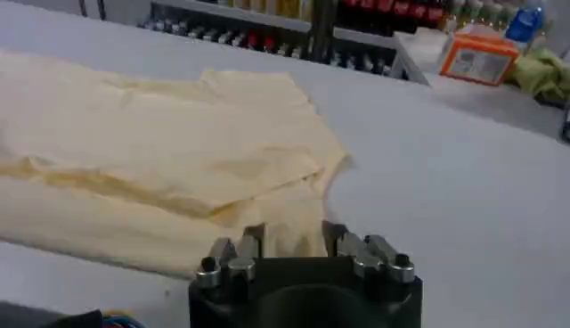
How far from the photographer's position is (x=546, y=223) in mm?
342

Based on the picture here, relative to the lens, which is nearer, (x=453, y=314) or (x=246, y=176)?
(x=453, y=314)

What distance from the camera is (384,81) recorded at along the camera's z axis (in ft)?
2.07

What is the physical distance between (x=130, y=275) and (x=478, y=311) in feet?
0.91

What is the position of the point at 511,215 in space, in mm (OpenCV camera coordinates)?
(263, 53, 343)

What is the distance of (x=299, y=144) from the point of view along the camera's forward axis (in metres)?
0.39

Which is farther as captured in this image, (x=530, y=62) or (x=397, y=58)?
(x=397, y=58)

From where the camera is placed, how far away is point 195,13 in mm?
1524

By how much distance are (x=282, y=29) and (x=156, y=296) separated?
1.48 metres

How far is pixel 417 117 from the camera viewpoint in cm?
51.6

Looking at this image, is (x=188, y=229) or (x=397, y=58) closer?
(x=188, y=229)

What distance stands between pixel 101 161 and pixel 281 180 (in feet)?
0.62

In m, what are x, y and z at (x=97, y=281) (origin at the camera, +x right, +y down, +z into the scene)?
(-0.140, 0.081, 0.213)

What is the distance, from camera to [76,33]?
579mm

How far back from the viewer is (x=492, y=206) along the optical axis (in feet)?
1.15

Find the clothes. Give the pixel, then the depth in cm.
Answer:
(159, 151), 33.5 cm

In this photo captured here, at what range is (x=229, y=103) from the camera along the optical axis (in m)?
0.45

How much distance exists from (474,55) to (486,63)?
0.04 meters
